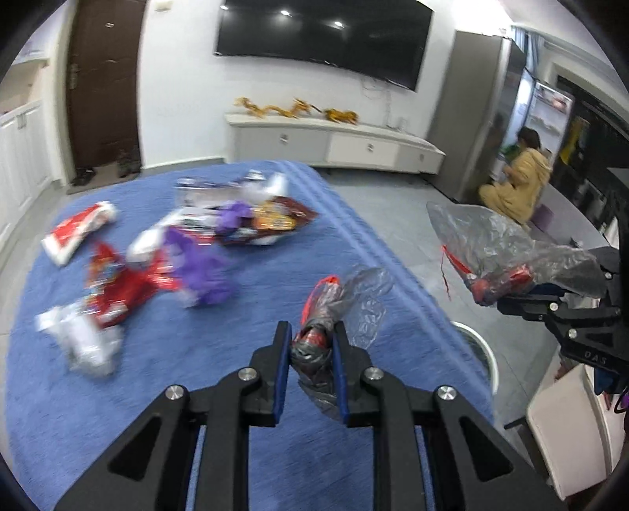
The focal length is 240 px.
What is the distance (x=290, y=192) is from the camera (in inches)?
15.41

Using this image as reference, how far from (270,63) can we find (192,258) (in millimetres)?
1541

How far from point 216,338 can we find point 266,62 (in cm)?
158.5

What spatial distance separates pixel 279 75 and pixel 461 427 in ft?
5.532

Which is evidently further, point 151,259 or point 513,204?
point 513,204

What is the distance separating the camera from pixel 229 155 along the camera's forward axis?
1255mm

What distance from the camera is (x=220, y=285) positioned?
0.205 meters

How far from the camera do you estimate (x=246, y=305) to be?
0.222 meters

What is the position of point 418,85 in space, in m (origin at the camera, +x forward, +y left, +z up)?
(1.482, -0.913, 1.513)

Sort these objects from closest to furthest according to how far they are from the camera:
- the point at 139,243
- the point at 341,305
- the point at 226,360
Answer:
the point at 341,305 → the point at 226,360 → the point at 139,243

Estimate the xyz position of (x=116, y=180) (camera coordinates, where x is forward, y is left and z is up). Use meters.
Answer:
(1.252, 1.402, 0.611)

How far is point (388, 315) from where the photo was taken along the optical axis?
0.237 metres

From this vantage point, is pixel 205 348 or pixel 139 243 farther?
pixel 139 243

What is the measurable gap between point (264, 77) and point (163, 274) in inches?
59.00

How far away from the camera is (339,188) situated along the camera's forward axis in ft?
4.960

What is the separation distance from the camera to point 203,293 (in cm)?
19.3

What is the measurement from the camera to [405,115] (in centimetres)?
166.7

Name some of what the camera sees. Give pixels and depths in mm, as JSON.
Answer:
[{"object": "blue ribbed cloth", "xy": [157, 353], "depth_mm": 166}]
